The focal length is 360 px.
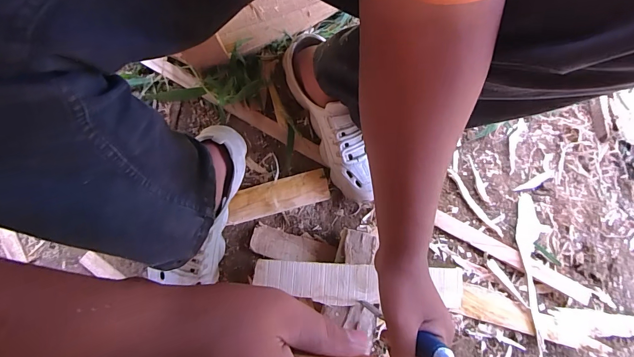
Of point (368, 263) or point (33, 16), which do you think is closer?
point (33, 16)

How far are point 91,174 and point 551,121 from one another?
715 millimetres

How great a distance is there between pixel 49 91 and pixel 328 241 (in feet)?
1.55

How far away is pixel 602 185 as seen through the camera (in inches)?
25.97

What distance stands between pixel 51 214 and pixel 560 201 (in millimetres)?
739

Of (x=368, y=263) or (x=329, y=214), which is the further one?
(x=329, y=214)

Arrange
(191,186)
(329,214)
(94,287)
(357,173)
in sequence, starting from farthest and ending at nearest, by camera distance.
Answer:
(329,214) → (357,173) → (191,186) → (94,287)

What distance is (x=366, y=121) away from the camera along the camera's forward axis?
0.31 meters

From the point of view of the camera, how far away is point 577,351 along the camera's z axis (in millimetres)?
617

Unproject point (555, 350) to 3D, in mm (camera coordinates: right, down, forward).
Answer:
(401, 289, 618)

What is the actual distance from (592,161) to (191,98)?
71.3 cm

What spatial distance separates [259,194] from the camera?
58.7 cm

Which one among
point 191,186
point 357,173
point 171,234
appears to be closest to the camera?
point 171,234

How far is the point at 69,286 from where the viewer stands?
0.16 metres

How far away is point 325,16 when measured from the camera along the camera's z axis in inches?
23.96

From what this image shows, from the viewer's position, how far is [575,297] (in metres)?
0.63

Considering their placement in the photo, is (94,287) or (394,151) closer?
(94,287)

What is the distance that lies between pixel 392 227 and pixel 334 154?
0.22m

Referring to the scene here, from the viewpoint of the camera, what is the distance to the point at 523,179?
651mm

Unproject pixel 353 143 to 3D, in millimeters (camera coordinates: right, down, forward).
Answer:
(56, -53, 549)

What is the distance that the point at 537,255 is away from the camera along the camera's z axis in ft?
2.08

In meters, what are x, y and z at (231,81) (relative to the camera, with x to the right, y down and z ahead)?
(-0.141, -0.159, 0.582)

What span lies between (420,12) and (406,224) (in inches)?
7.31
